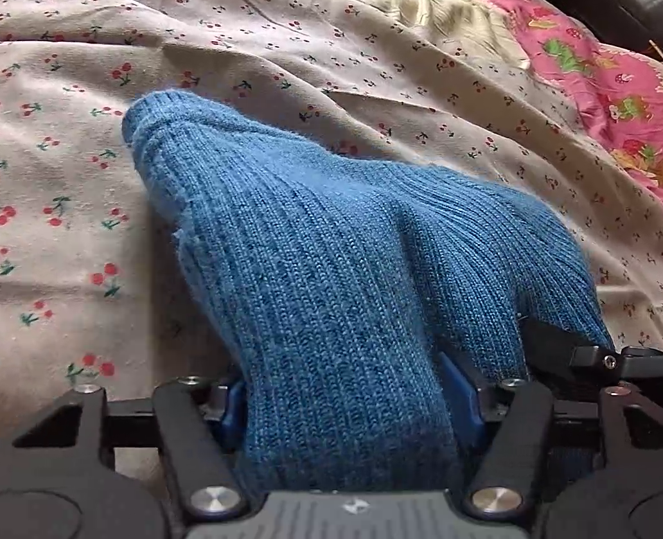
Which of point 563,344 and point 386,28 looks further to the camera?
point 386,28

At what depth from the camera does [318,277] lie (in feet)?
0.430

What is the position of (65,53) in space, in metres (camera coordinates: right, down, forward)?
(-0.175, -0.138, 0.254)

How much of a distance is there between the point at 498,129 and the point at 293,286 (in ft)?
1.286

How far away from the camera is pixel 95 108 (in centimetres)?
24.1

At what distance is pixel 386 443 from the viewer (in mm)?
121

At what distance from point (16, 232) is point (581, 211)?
473 mm

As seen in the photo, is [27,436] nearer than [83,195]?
Yes

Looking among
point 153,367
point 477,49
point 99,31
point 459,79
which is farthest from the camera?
point 477,49

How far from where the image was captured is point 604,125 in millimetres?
619

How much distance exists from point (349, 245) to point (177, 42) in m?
0.233

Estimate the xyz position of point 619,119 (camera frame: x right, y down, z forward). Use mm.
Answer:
(471, -242, 654)

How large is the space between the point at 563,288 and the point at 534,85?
523 millimetres

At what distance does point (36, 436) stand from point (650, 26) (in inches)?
53.86

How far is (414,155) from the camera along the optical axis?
0.348 m

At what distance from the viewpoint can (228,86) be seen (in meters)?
0.296

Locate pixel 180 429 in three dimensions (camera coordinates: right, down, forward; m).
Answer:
(-0.028, 0.030, 0.083)

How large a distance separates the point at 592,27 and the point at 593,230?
1002 mm

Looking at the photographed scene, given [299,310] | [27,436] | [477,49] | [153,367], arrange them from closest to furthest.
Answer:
[27,436]
[299,310]
[153,367]
[477,49]

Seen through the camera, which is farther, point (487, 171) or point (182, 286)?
point (487, 171)

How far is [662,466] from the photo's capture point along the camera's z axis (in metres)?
0.059

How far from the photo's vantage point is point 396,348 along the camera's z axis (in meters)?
0.130

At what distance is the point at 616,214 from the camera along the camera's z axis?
460 millimetres
